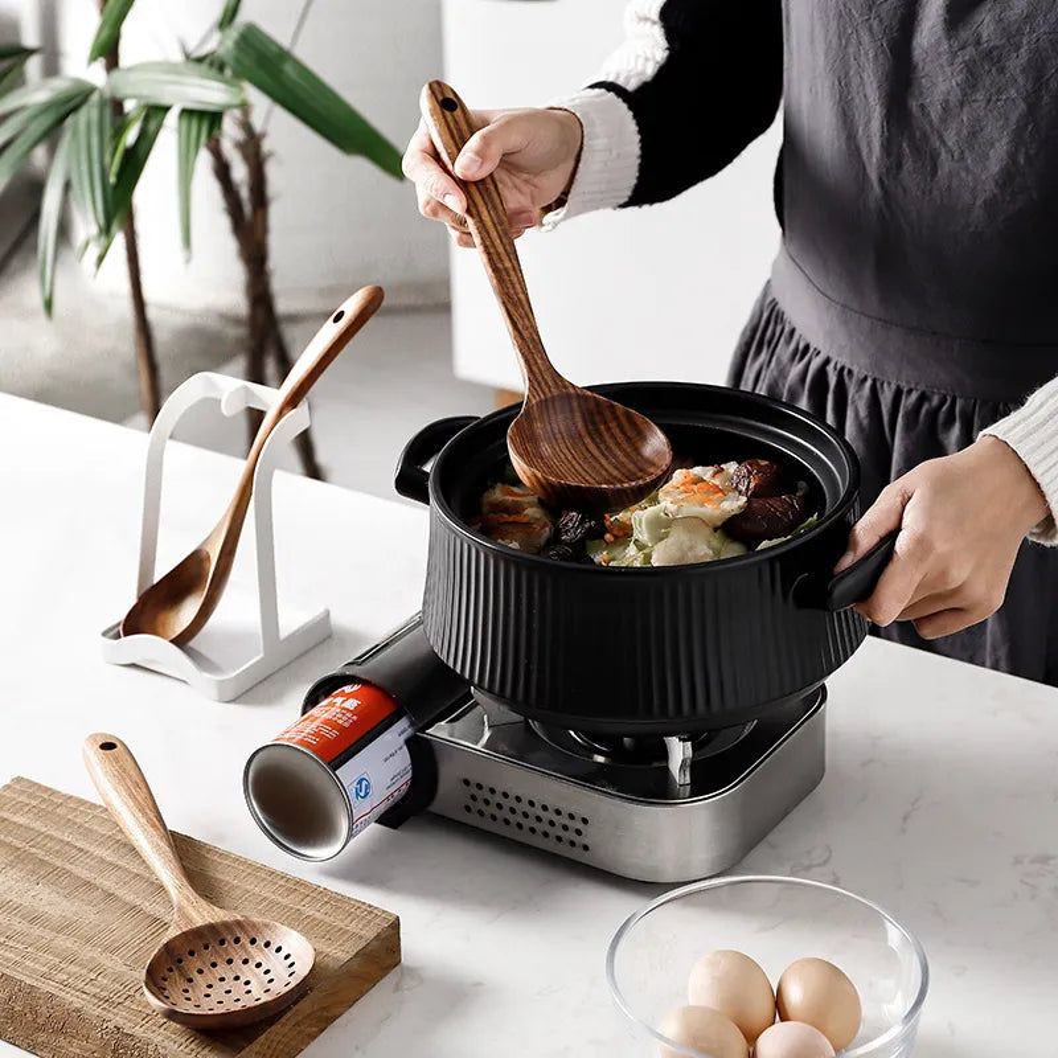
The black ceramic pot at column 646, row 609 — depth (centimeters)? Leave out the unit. 119.4
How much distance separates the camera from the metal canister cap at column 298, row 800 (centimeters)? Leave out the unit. 132.8
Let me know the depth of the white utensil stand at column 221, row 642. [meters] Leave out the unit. 1.505
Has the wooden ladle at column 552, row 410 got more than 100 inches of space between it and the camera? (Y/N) N
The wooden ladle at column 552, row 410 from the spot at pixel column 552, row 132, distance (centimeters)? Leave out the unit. 30.3
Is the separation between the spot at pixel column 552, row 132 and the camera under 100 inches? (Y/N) Y
